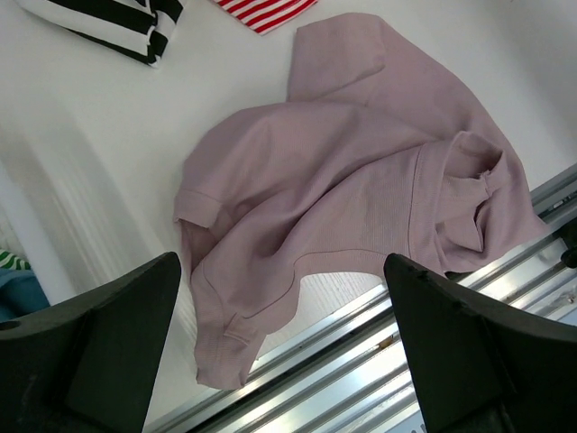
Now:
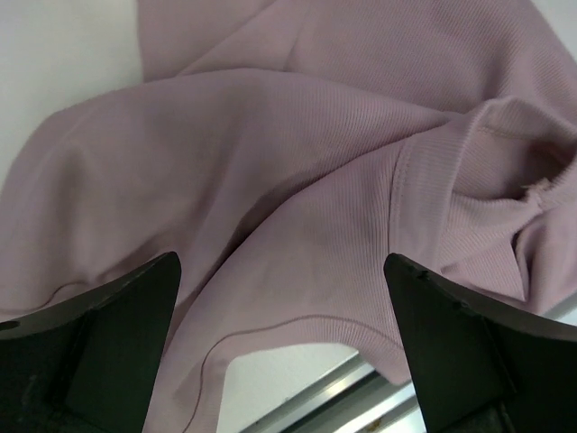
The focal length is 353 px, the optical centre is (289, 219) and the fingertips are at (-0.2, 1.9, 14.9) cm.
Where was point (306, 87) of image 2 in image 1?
[376, 116]
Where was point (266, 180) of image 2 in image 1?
[352, 156]
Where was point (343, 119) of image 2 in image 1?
[393, 133]
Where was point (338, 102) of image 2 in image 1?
[391, 125]
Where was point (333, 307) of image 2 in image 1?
[373, 242]
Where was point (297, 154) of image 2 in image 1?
[370, 145]
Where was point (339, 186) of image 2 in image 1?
[389, 163]
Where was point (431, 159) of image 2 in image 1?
[434, 153]
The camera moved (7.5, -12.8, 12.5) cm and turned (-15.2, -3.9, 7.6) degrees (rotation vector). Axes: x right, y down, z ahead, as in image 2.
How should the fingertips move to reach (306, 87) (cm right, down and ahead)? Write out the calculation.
In image 1: (376, 116)
Lens distortion: small
Without the rotation = (376, 116) rotated by (15.2, 3.9, -7.6) degrees = (392, -15)
Shift in y = -15 - 87 = -102 px
Pixels from centre = -15 - 219 = -234 px
Depth = (focal length × move down - pixels from centre × move ahead) / shift = (353 × (-12.8) - (-234) × 12.5) / (-102) = (-4518.4 - (-2925)) / (-102) = -1593.4 / (-102) = 15.6 cm
Right of the camera = (x - centre x) × depth / focal length = (306 - 289) × 15.6 / 353 = 0.8 cm
Down from the camera = (y - centre y) × depth / focal length = (87 - 219) × 15.6 / 353 = -5.8 cm
From the fingertips = (right, down, depth) - fingertips = (0.8, -5.8, 15.6) - (-0.2, 1.9, 14.9) = (1.0, -7.7, 0.7) cm
Would closing now pinch that exact spot? no
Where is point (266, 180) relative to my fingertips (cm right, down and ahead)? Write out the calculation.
In image 1: (352, 156)
Lens distortion: small
Without the rotation = (352, 156) rotated by (15.2, 3.9, -7.6) degrees = (368, 40)
Shift in y = 40 - 180 = -140 px
Pixels from centre = 40 - 219 = -179 px
Depth = (focal length × move down - pixels from centre × move ahead) / shift = (353 × (-12.8) - (-179) × 12.5) / (-140) = (-4518.4 - (-2237.5)) / (-140) = -2280.9 / (-140) = 16.3 cm
Right of the camera = (x - centre x) × depth / focal length = (266 - 289) × 16.3 / 353 = -1.1 cm
Down from the camera = (y - centre y) × depth / focal length = (180 - 219) × 16.3 / 353 = -1.8 cm
From the fingertips = (right, down, depth) - fingertips = (-1.1, -1.8, 16.3) - (-0.2, 1.9, 14.9) = (-0.9, -3.7, 1.4) cm
Would closing now pinch that exact spot? no
